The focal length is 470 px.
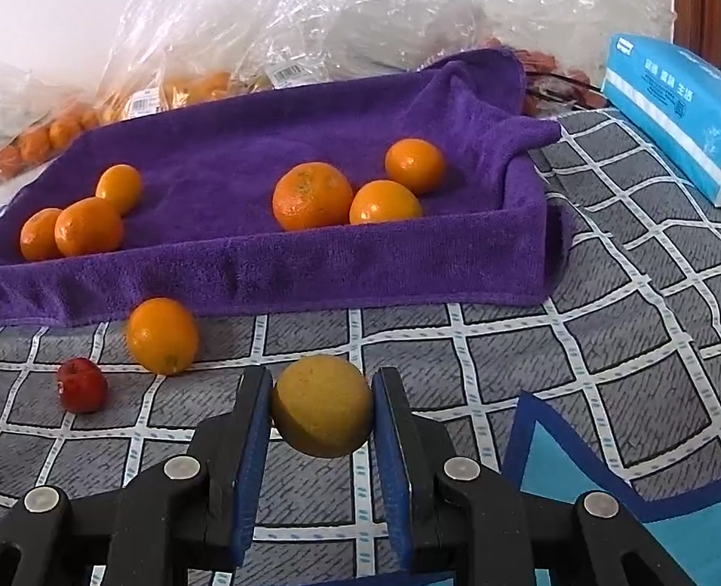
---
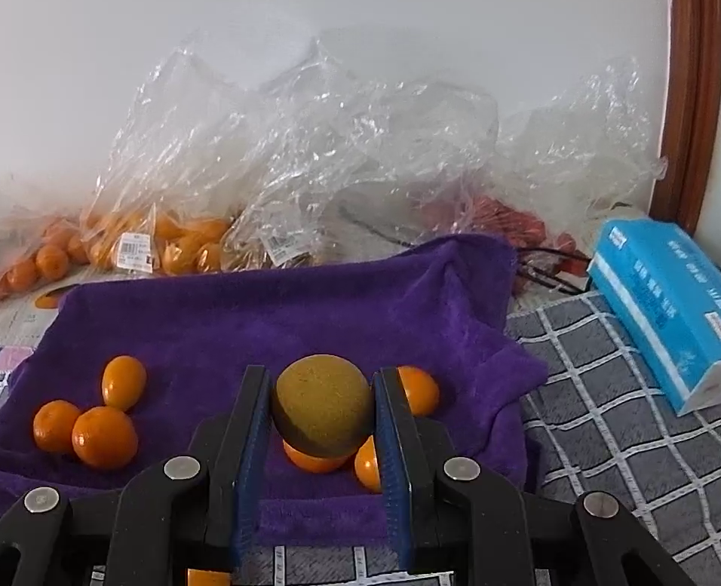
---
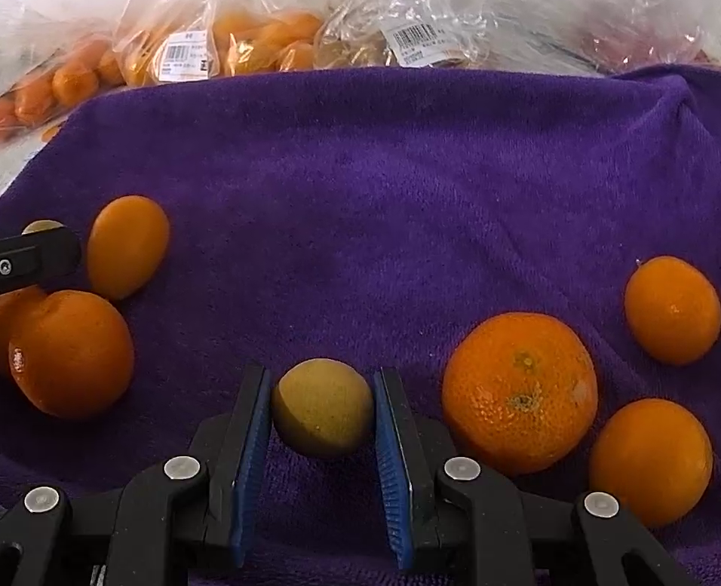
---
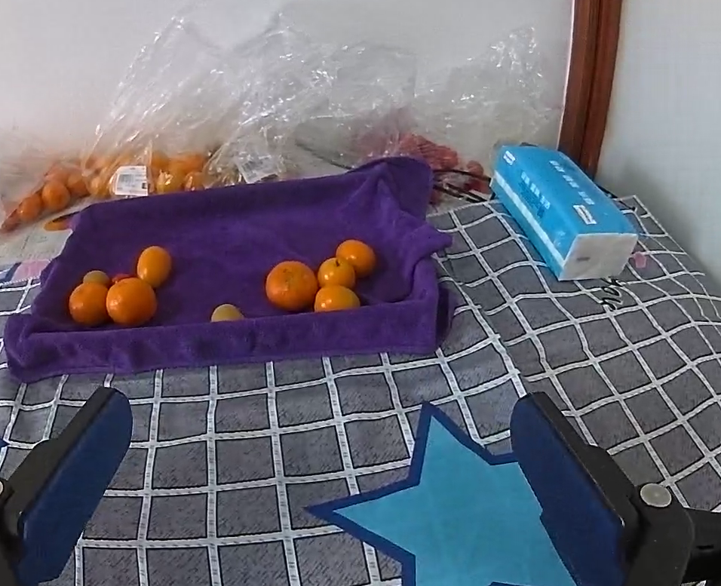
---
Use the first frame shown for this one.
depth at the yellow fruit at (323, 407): 0.10 m
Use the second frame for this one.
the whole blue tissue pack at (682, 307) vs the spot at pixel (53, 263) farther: The spot at pixel (53, 263)
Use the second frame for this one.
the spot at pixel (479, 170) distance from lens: 0.34 m
